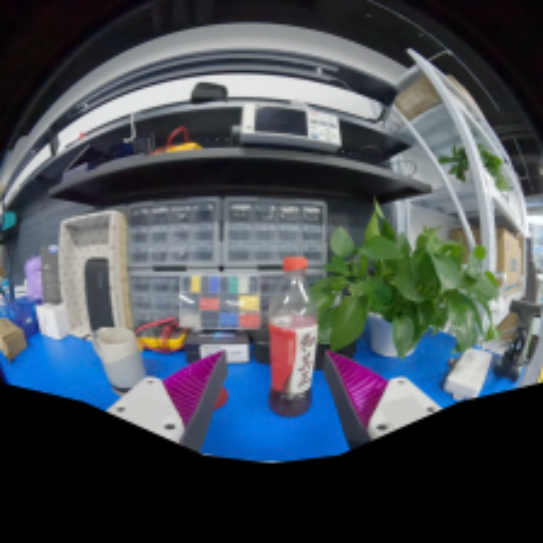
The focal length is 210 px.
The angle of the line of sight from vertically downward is 85 deg.
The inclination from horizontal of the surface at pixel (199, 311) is 77 deg.
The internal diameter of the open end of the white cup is 70 mm.
